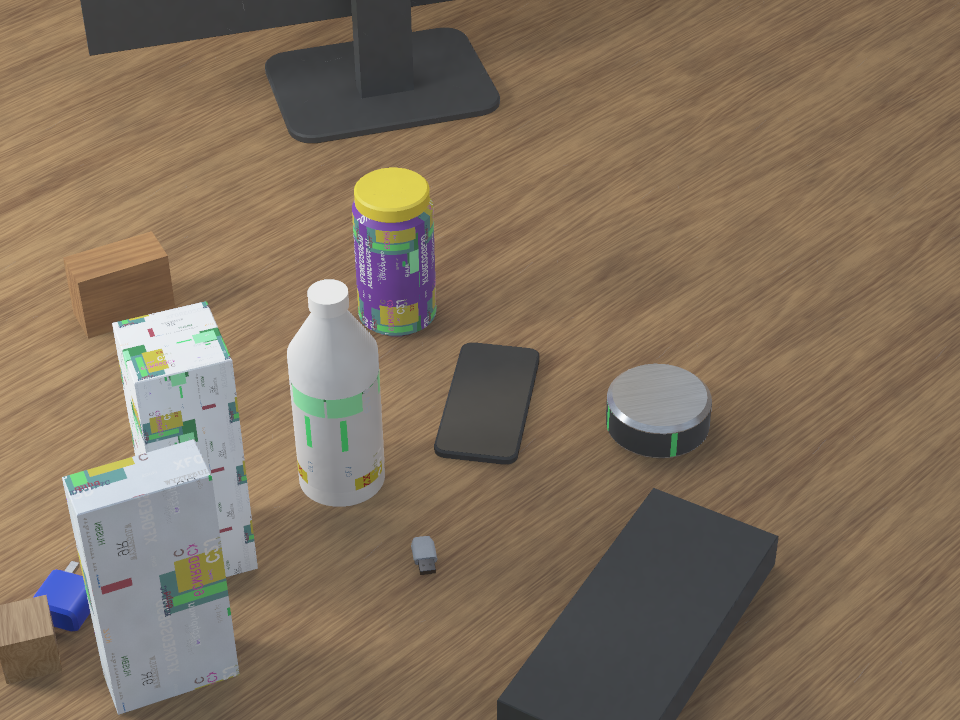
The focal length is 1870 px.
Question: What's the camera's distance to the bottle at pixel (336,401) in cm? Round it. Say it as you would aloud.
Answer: One hundred forty centimetres

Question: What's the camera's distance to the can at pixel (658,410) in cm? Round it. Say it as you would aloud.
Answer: One hundred fifty centimetres

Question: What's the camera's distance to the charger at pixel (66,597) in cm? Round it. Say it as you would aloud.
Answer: One hundred thirty-six centimetres

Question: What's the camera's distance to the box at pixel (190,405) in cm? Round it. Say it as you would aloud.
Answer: One hundred twenty-nine centimetres

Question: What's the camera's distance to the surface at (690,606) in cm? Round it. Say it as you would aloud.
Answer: One hundred thirty-four centimetres

